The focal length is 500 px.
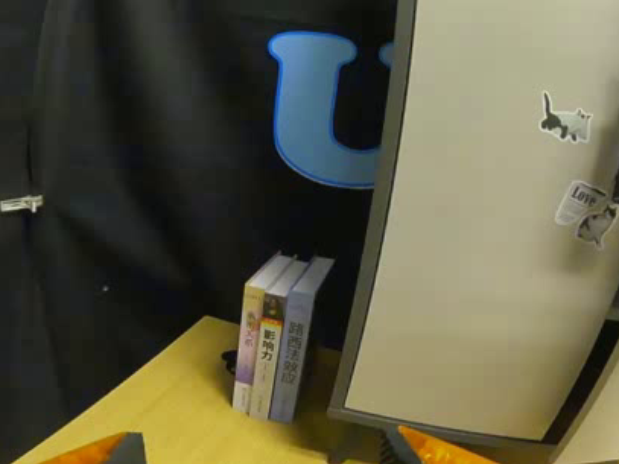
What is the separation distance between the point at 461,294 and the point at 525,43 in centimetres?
30.3

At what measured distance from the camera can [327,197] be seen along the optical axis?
934 millimetres

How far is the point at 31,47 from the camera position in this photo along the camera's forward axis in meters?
0.783

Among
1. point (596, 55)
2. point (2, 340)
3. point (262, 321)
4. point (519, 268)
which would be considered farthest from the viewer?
point (2, 340)

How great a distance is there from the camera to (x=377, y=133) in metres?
0.866

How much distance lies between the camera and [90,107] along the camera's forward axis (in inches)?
35.61

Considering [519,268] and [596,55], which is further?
[519,268]

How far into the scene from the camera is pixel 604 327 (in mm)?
470

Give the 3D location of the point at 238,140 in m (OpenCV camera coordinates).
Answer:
(-0.140, -0.205, 0.937)

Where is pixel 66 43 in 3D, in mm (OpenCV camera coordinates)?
(-490, -437, 833)

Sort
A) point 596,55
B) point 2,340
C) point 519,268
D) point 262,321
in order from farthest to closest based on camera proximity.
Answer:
point 2,340 > point 262,321 > point 519,268 > point 596,55

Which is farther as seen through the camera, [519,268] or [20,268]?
[20,268]

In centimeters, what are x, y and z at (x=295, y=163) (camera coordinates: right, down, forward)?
(-2.5, -14.8, 92.2)

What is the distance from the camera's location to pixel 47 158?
89.3 cm

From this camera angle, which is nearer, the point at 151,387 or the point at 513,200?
the point at 513,200

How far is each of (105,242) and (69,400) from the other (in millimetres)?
508

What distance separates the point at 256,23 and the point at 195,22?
5.01 inches

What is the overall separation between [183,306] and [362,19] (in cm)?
79.6

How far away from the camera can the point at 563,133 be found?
16.69 inches

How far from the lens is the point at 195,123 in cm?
92.4

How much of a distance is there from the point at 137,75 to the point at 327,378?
78.0 centimetres

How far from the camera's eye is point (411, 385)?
56.8cm

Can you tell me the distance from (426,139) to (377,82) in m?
0.431
